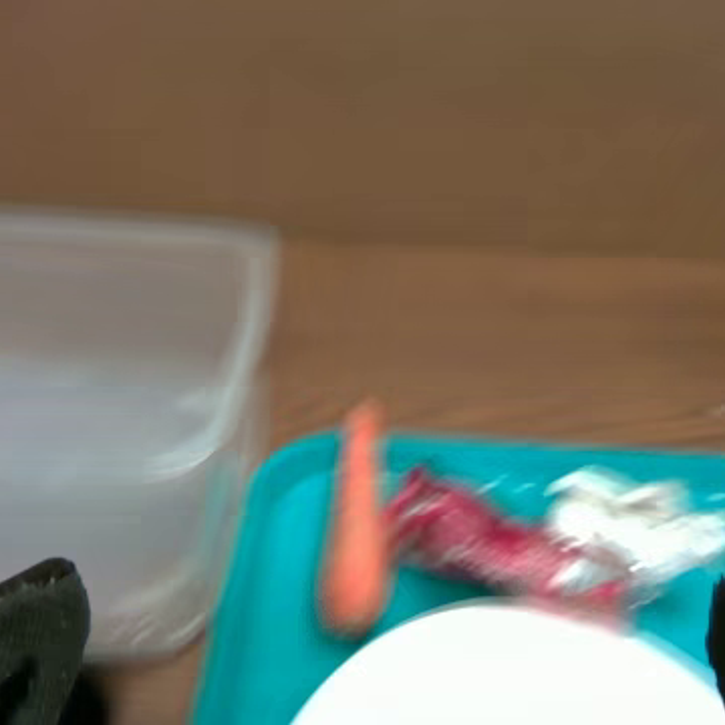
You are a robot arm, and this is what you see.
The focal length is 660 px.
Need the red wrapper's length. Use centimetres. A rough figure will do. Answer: It comes to about 11 centimetres.
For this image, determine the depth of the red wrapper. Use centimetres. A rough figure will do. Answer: Looks like 29 centimetres.
